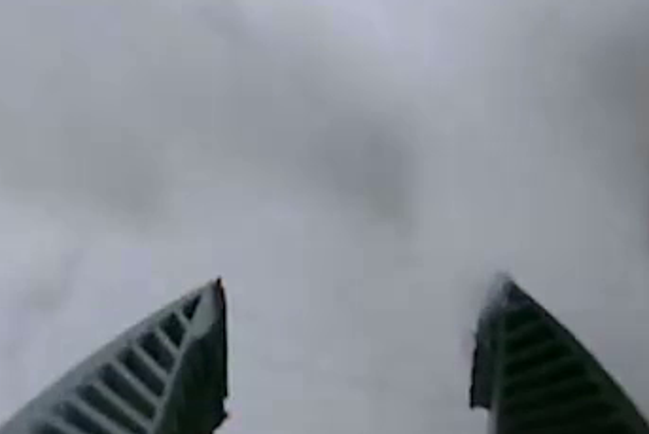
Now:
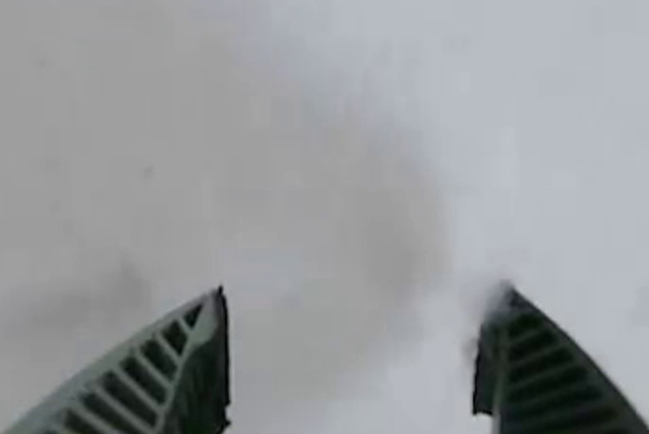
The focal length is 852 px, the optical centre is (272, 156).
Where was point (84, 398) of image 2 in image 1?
on the gripper
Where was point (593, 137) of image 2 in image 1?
out of view
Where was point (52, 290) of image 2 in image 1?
out of view
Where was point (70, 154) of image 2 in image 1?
out of view
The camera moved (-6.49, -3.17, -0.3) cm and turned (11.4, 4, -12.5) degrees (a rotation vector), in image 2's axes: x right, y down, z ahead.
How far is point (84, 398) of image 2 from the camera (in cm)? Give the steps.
Same point in image 1: it moves with the camera, so can't triangulate
Depth ~ 10.1 cm
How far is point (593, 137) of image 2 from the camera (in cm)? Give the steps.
Same point in image 1: out of view, so can't triangulate
Depth ~ 14.1 cm
